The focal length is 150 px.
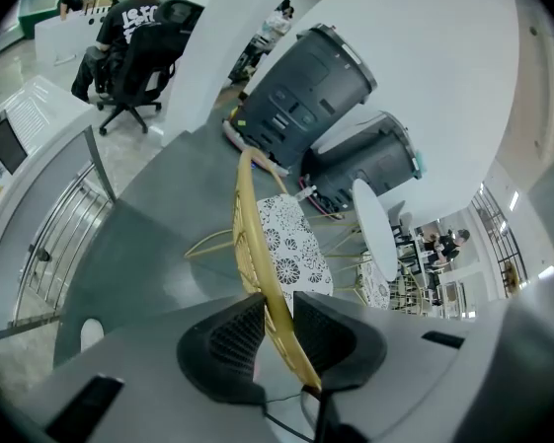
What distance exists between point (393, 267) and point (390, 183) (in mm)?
889

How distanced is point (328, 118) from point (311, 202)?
31.80 inches

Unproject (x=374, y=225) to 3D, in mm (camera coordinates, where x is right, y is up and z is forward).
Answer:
(405, -19, 552)

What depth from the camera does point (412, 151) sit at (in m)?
0.803

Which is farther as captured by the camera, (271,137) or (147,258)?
(271,137)

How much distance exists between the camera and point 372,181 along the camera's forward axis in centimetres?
113.0

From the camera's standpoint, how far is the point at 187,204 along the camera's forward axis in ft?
2.479

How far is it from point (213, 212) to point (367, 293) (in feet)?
3.185

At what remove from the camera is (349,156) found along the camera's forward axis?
1121 millimetres

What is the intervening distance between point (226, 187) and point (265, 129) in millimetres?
495

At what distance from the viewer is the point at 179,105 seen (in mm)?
701

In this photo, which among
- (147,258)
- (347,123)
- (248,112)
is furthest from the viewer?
(347,123)

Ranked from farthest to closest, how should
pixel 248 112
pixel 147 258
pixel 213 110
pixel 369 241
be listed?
pixel 213 110, pixel 248 112, pixel 147 258, pixel 369 241

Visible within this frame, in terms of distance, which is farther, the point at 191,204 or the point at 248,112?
the point at 248,112

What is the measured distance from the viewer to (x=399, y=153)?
87.0cm

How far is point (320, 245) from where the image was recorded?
4.471 feet

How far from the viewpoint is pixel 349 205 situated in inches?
54.36

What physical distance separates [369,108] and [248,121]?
125.7cm

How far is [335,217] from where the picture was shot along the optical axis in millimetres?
1620

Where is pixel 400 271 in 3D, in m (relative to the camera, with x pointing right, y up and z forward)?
(1.762, -0.740, 1.718)

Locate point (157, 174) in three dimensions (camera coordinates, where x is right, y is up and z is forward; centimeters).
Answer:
(-67.1, 26.0, 68.7)

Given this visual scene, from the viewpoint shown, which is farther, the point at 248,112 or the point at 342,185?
the point at 342,185

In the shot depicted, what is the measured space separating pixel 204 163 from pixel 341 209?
128.4 centimetres
